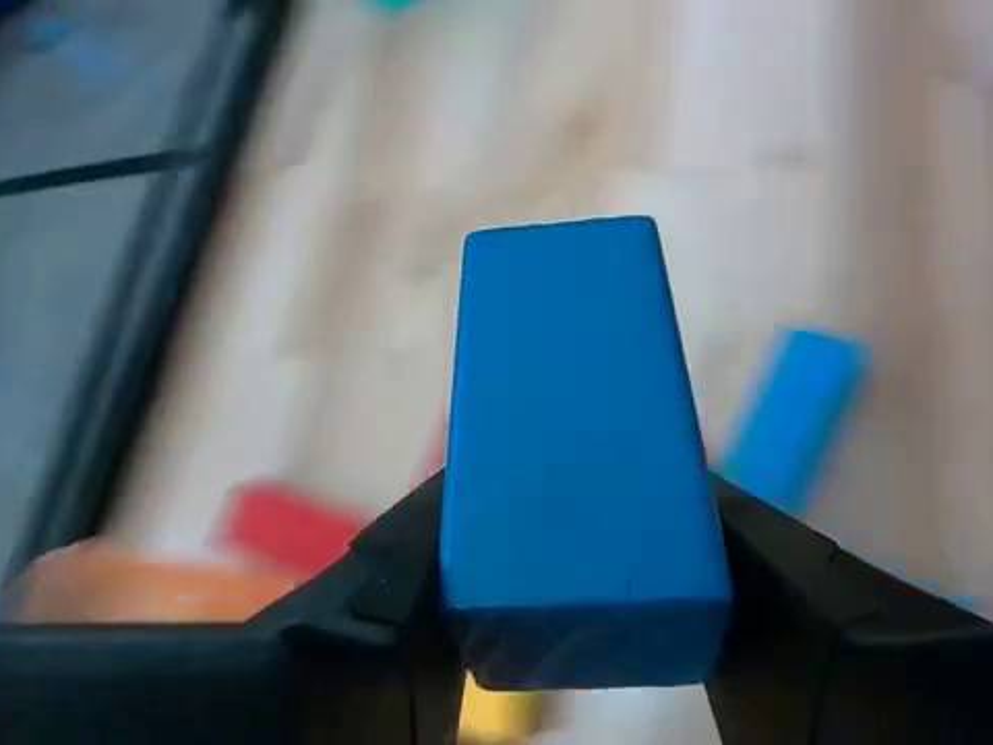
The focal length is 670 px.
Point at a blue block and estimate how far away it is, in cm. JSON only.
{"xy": [584, 576], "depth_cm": 6.9}
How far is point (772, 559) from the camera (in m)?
0.071
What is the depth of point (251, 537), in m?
0.283
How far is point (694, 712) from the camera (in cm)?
21.0
